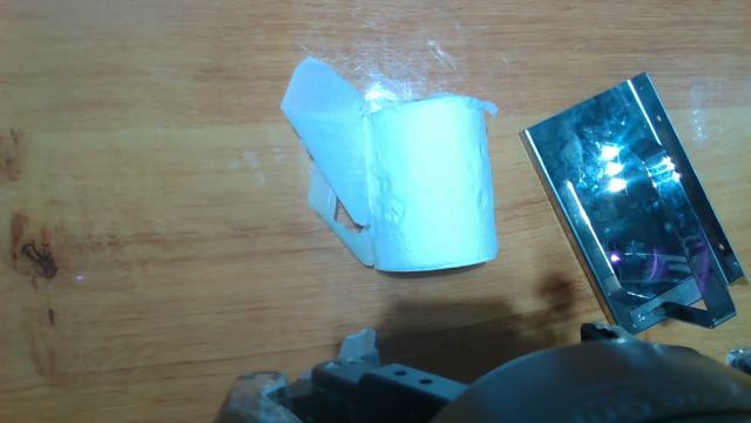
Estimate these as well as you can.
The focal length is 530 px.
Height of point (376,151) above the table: 70 mm
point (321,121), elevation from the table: 59 mm
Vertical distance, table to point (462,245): 88 mm
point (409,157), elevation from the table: 83 mm
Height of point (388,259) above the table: 72 mm
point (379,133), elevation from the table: 73 mm
